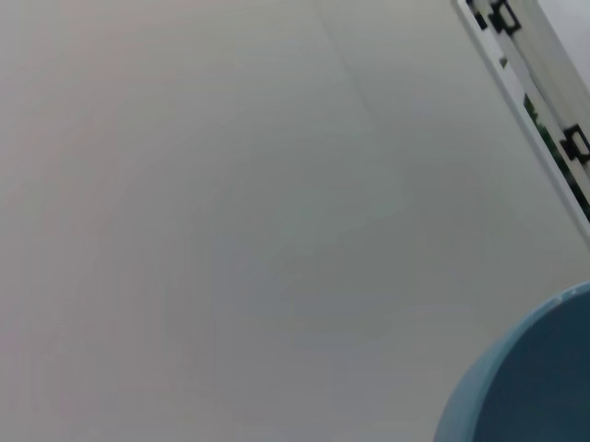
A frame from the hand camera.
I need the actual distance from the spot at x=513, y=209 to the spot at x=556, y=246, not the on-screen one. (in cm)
Just about 13.2 cm.

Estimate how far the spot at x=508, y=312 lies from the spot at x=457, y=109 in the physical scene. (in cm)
It's about 35.3 cm.

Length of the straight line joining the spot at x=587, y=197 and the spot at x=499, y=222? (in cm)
Just about 148.3 cm.

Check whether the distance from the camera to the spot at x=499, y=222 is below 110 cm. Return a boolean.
true

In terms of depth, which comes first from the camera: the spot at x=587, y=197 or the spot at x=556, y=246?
The spot at x=556, y=246, I think.

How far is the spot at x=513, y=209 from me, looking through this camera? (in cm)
Looks like 91.8 cm.

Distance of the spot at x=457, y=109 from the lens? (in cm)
92.7 cm from the camera.

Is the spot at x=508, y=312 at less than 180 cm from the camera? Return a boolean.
true

